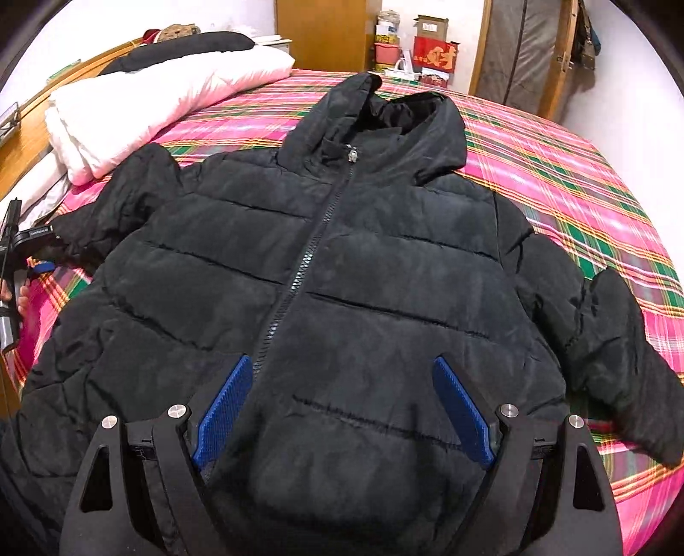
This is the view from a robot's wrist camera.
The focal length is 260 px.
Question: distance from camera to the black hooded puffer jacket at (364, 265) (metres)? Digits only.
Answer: 0.205

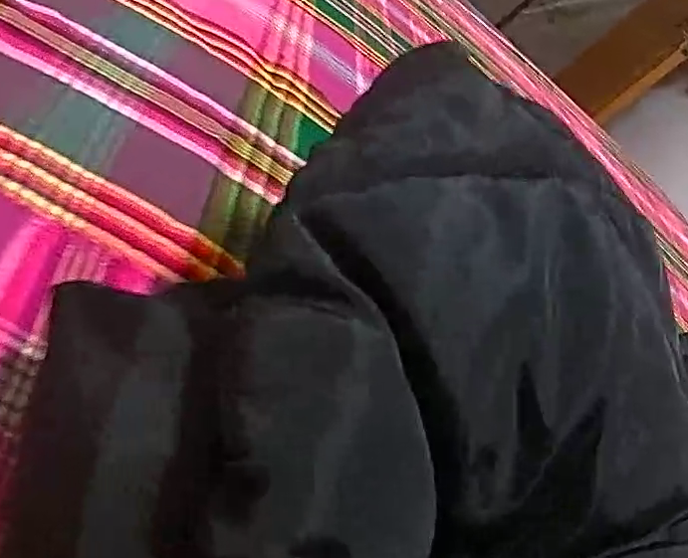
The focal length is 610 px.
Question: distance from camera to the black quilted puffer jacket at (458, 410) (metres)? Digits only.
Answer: 0.119

